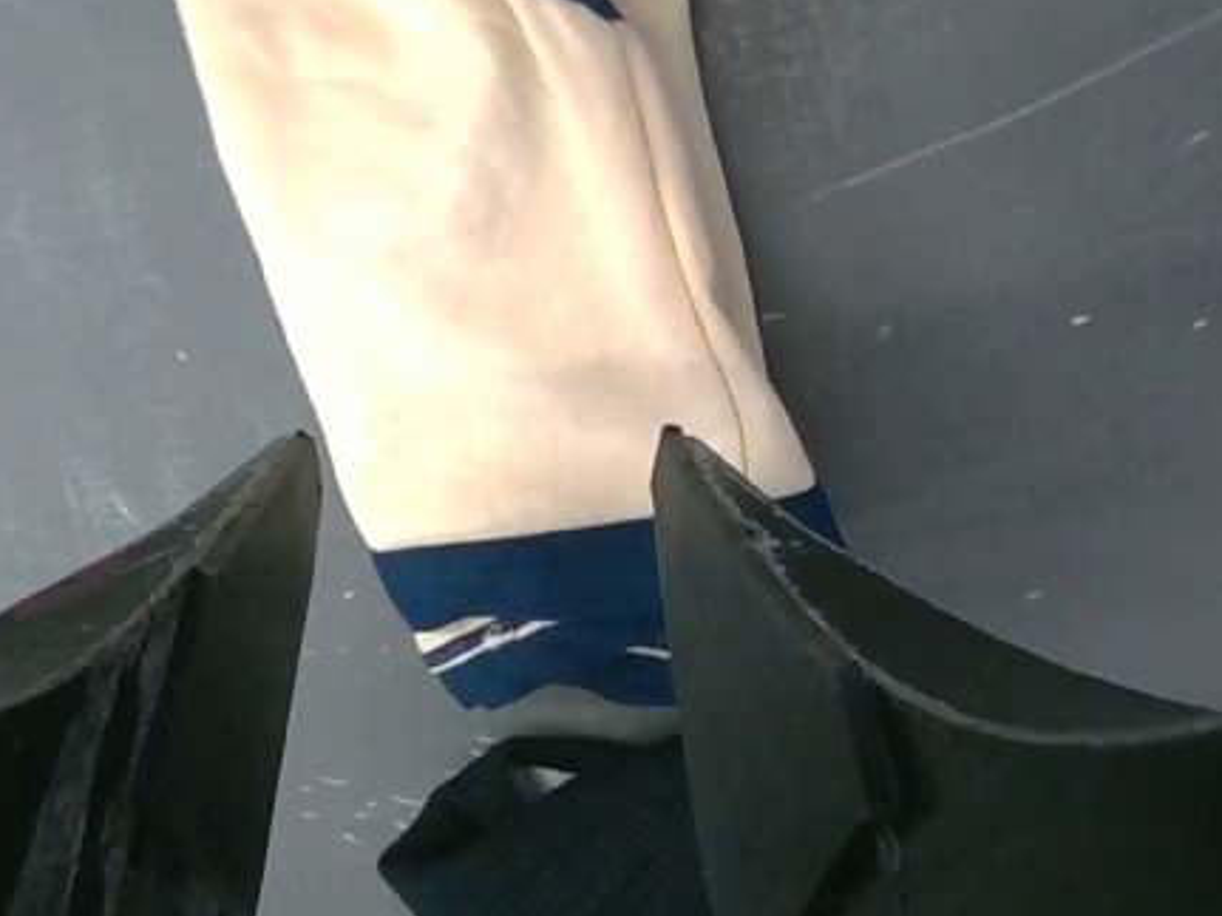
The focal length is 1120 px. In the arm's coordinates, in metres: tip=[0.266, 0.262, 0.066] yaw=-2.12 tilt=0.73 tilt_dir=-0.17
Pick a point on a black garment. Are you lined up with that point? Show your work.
Black garment: at (574, 886)
Spot straight below the gripper: (562, 389)
Gap right in the image ≈ 0.006 m
Gap up in the image ≈ -0.092 m
Image right, in the arm's axes = (cos(yaw), sin(yaw)) = (cos(-2.12), sin(-2.12)) = (-0.522, -0.853)
Image up, in the arm's axes = (-sin(yaw), cos(yaw)) = (0.853, -0.522)
Move = gap right × image right + gap up × image up = 0.006 × (-0.522, -0.853) + (-0.092) × (0.853, -0.522) = (-0.082, 0.043) m
Target = tip + move = (0.266, 0.262) + (-0.082, 0.043) = (0.184, 0.305) m
Distance to move = √((-0.082)² + 0.043²) = 0.093 m
Lined up (within 0.02 m)? 0.093 ≥ 0.02, so no
